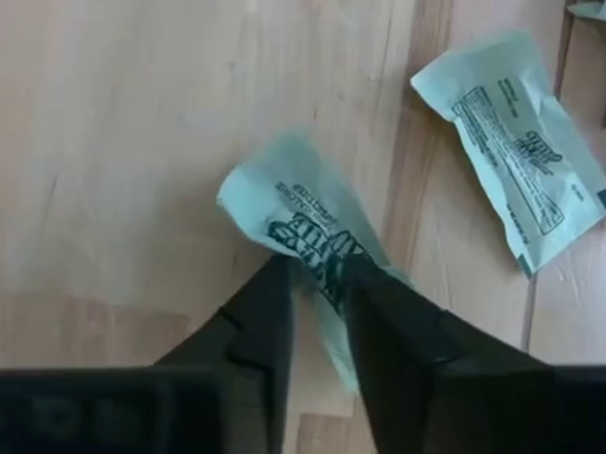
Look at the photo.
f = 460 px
Input: Let me know the length of the green packet at (484, 84). (in cm)
Output: 5.8
Input: What's the distance from my viewpoint to the green packet at (484, 84), in cm?
Output: 11.4
